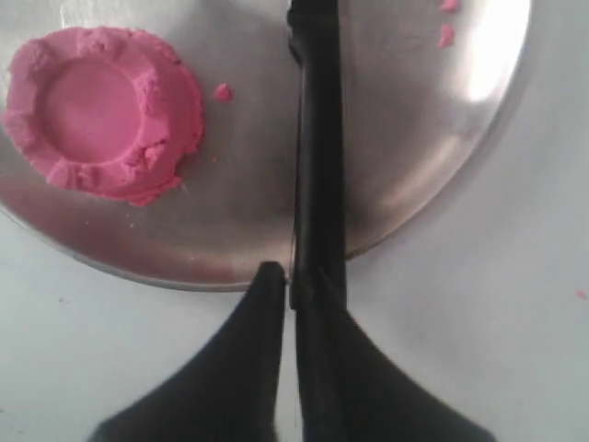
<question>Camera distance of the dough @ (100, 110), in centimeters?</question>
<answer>17.6 centimeters</answer>
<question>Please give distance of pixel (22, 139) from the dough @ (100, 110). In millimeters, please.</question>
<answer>31 millimeters</answer>
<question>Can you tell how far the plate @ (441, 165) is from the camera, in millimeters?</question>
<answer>204 millimeters</answer>
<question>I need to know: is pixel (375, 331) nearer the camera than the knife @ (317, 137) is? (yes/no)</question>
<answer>no</answer>
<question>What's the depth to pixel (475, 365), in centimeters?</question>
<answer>21.6 centimeters</answer>
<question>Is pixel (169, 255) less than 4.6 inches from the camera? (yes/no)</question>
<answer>no</answer>
